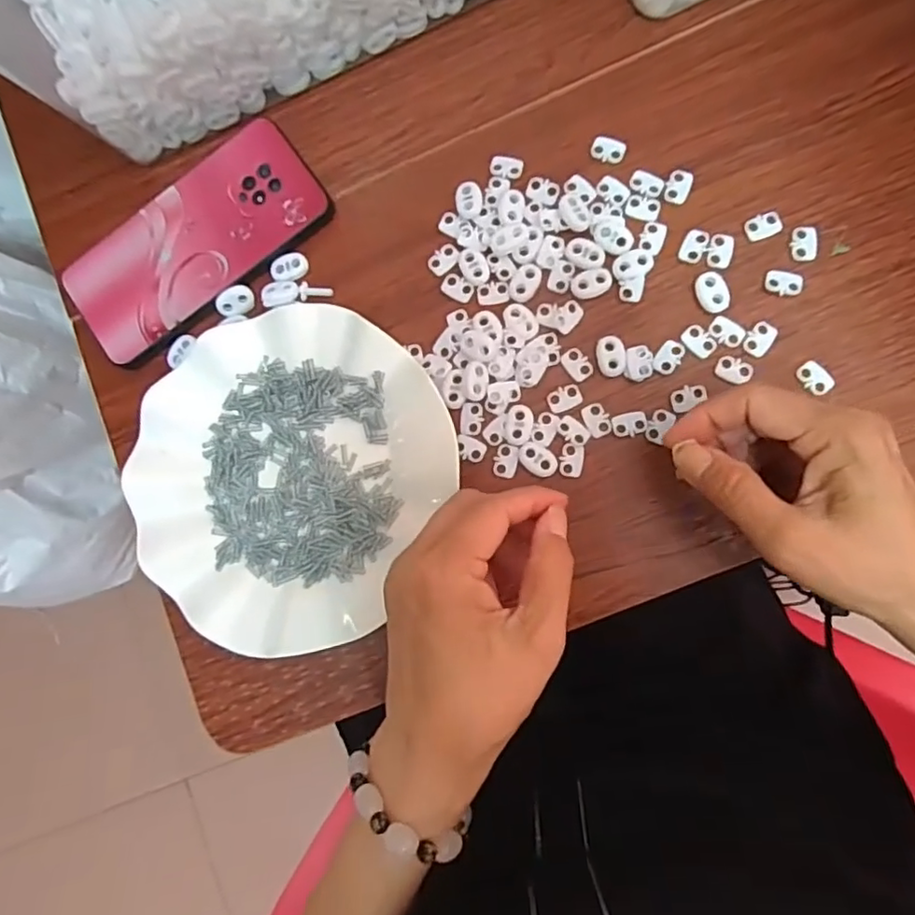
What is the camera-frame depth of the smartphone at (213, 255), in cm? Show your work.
Opposite edges: (86, 323), (303, 161)
Physical span parallel to the image plane ≈ 16.4 cm
Span in pixels = √((303 − 86)² + (323 − 161)²) = 271 px
Focal length ≈ 590 px
Depth = focal length × physical span ÷ span in pixels = 590 × 16.4 ÷ 271 = 35.7 cm
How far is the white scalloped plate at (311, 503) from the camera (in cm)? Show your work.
Opposite edges: (294, 303), (294, 657)
Physical span parallel to the image plane ≈ 20.1 cm
Span in pixels = 657 − 303 = 354 px
Depth = focal length × physical span ÷ span in pixels = 590 × 20.1 ÷ 354 = 33.5 cm
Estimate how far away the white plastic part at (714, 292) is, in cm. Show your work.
Opposite edges: (712, 271), (712, 314)
Physical span parallel to the image plane ≈ 2.4 cm
Span in pixels = 314 − 271 = 43 px
Depth = focal length × physical span ÷ span in pixels = 590 × 2.4 ÷ 43 = 32.9 cm
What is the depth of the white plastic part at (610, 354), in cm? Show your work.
Opposite edges: (610, 336), (610, 377)
Physical span parallel to the image plane ≈ 2.3 cm
Span in pixels = 377 − 336 = 41 px
Depth = focal length × physical span ÷ span in pixels = 590 × 2.3 ÷ 41 = 33.1 cm
